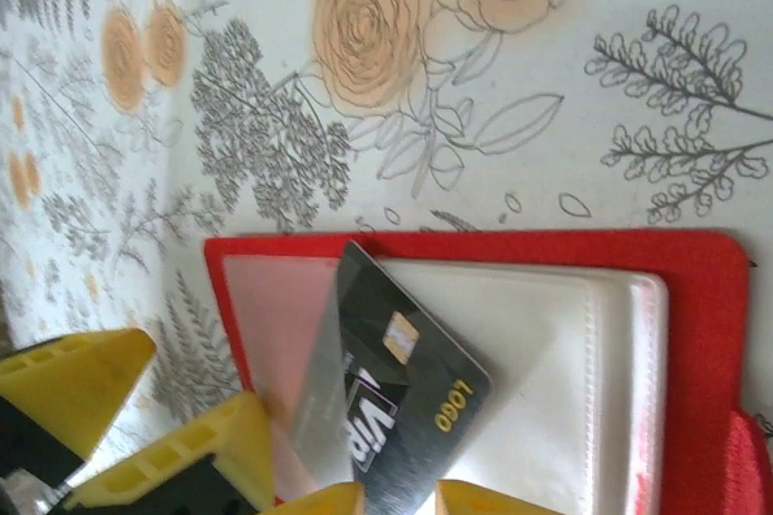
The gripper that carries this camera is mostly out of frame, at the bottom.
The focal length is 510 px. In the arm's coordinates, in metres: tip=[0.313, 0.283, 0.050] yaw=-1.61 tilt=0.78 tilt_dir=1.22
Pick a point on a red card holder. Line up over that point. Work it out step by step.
Red card holder: at (698, 390)
Spot straight below the gripper: (494, 444)
Offset right in the image ~ 0.039 m
Offset up in the image ~ 0.022 m
Image right, in the arm's axes = (cos(yaw), sin(yaw)) = (cos(-1.61), sin(-1.61)) = (-0.039, -0.999)
Image up, in the arm's axes = (-sin(yaw), cos(yaw)) = (0.999, -0.039)
Move = offset right * image right + offset up * image up = 0.039 * (-0.039, -0.999) + 0.022 * (0.999, -0.039) = (0.020, -0.040) m
Target = tip + move = (0.313, 0.283) + (0.020, -0.040) = (0.333, 0.243) m
Distance to move = sqrt(0.020**2 + (-0.040)**2) = 0.045 m
Already lined up (within 0.02 m)? 0.045 >= 0.02, so no
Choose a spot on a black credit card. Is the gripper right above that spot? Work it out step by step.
Black credit card: at (410, 390)
Spot straight below the gripper: (494, 444)
Offset right in the image ~ -0.020 m
Offset up in the image ~ 0.009 m
Image right, in the arm's axes = (cos(yaw), sin(yaw)) = (cos(-1.61), sin(-1.61)) = (-0.039, -0.999)
Image up, in the arm's axes = (-sin(yaw), cos(yaw)) = (0.999, -0.039)
Move = offset right * image right + offset up * image up = -0.020 * (-0.039, -0.999) + 0.009 * (0.999, -0.039) = (0.010, 0.020) m
Target = tip + move = (0.313, 0.283) + (0.010, 0.020) = (0.323, 0.303) m
Distance to move = sqrt(0.010**2 + 0.020**2) = 0.022 m
Lined up (within 0.02 m)? 0.022 >= 0.02, so no
